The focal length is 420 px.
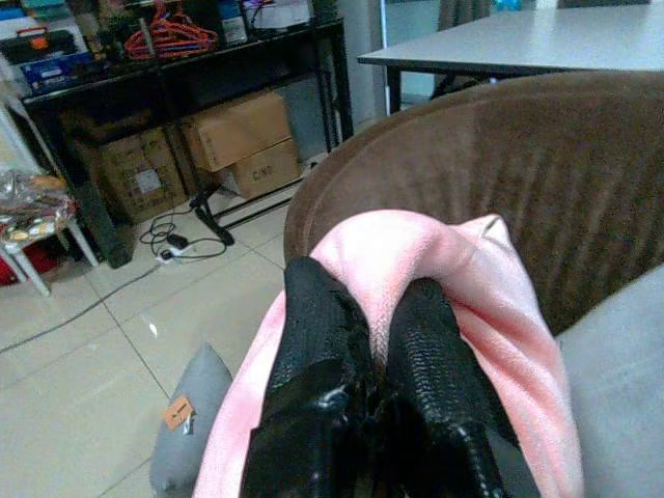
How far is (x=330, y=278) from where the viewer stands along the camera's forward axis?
0.256ft

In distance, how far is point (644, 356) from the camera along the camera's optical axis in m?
0.370

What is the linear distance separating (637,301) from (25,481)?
130.2 centimetres

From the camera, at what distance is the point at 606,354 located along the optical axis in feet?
1.342

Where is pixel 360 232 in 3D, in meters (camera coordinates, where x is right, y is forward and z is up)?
(0.006, 0.089, 0.003)

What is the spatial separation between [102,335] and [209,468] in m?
1.507

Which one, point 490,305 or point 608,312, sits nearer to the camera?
point 490,305

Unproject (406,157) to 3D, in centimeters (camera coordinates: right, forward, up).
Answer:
(12.0, 70.2, 14.9)

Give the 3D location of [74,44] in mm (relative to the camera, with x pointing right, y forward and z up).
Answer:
(-1087, 1753, 847)

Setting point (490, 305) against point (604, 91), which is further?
point (604, 91)

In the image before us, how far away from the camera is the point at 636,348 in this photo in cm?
38.1

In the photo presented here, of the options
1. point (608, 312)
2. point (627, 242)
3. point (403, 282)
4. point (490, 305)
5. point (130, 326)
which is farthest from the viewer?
point (130, 326)

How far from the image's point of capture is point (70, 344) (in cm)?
138.1

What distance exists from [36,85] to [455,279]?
1891 millimetres

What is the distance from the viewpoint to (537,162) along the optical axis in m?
0.628

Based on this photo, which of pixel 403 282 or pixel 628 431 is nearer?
pixel 403 282

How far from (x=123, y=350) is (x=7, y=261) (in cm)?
75.2

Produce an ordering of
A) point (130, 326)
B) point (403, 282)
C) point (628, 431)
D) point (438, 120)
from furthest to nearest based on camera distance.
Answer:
point (130, 326) → point (438, 120) → point (628, 431) → point (403, 282)

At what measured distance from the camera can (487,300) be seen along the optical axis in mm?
103

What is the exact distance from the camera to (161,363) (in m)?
1.259

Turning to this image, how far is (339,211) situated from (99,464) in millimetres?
888

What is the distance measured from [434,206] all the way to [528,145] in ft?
0.553

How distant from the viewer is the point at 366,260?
0.267ft
